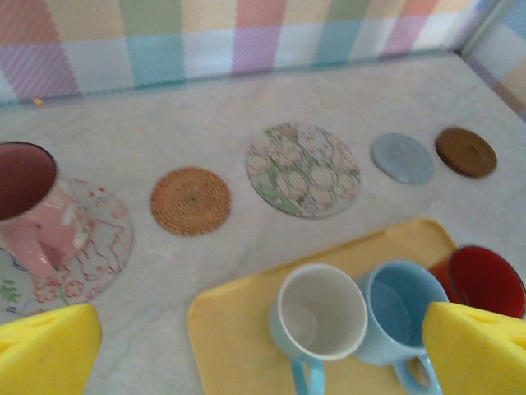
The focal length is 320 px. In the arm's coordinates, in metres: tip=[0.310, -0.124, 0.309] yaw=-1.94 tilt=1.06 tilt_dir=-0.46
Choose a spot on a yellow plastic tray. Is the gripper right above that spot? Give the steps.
Yellow plastic tray: pixel (226, 333)
Going straight down, the gripper lands at: (214, 388)
Gap right in the picture ≈ 0.009 m
Gap up in the picture ≈ 0.054 m
Picture right, in the arm's axes = (cos(yaw), sin(yaw)) = (cos(-1.94), sin(-1.94)) = (-0.361, -0.933)
Picture up, in the arm's axes = (-sin(yaw), cos(yaw)) = (0.933, -0.361)
Move = gap right * picture right + gap up * picture up = 0.009 * (-0.361, -0.933) + 0.054 * (0.933, -0.361) = (0.047, -0.028) m
Goal = tip + move = (0.310, -0.124) + (0.047, -0.028) = (0.357, -0.152) m
Distance to move = sqrt(0.047^2 + (-0.028)^2) = 0.055 m
Lined up (within 0.02 m)? 0.055 >= 0.02, so no
